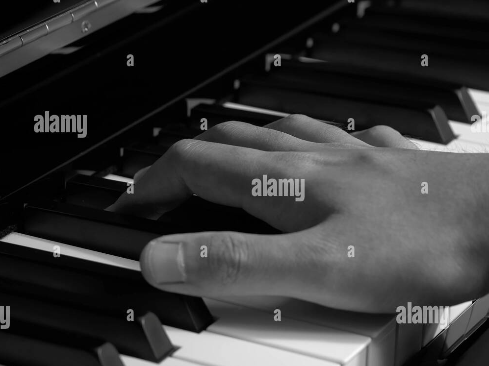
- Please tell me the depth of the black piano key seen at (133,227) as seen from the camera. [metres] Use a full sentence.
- Looking through the camera, the black piano key seen at (133,227) is about 0.525 m away.
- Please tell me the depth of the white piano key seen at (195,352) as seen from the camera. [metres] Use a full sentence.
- Looking through the camera, the white piano key seen at (195,352) is about 0.473 m away.
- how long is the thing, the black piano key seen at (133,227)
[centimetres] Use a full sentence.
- The maximum extent of the black piano key seen at (133,227) is roughly 9.6 cm.
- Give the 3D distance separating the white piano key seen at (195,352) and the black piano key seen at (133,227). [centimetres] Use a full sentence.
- The estimated distance from the black piano key seen at (133,227) to the white piano key seen at (195,352) is 7.2 cm.
